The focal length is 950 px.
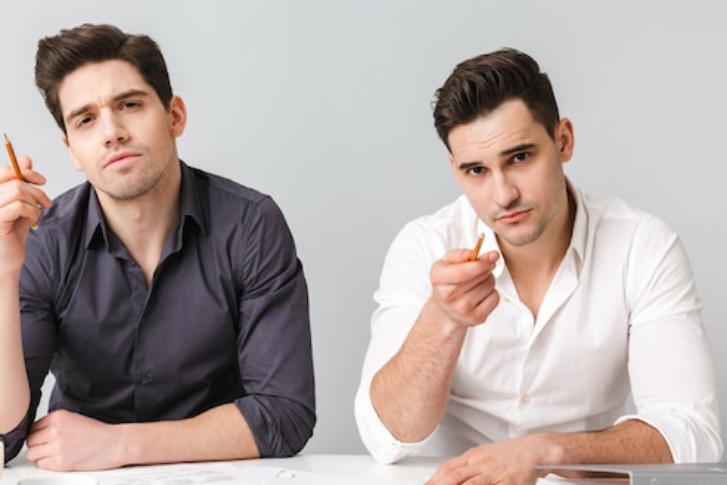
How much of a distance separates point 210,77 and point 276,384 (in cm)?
132

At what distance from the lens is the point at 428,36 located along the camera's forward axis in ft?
9.78

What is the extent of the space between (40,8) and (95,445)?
1741mm

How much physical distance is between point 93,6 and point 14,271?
1.42 m

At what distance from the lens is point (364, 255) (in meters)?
2.95

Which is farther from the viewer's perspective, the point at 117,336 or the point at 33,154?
the point at 33,154

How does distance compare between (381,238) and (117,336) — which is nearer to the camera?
(117,336)

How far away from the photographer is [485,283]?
1.67 metres

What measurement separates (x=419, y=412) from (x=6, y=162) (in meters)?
1.75

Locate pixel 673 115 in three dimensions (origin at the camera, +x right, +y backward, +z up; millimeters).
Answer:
(953, -2978, 390)

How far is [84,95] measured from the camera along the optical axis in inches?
76.5

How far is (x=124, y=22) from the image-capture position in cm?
290

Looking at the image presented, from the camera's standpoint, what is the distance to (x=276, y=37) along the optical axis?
2933mm

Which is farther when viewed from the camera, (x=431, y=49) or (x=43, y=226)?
(x=431, y=49)

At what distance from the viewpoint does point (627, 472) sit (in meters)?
1.03

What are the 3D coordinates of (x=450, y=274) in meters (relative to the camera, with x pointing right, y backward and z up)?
(0.15, -1.61, -0.05)

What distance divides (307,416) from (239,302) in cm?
29

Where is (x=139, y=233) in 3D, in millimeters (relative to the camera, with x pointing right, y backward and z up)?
(-473, -2000, 19)

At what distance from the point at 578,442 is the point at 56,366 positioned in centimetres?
110

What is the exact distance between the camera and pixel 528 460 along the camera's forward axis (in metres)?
1.45

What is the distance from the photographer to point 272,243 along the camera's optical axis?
1.99 meters
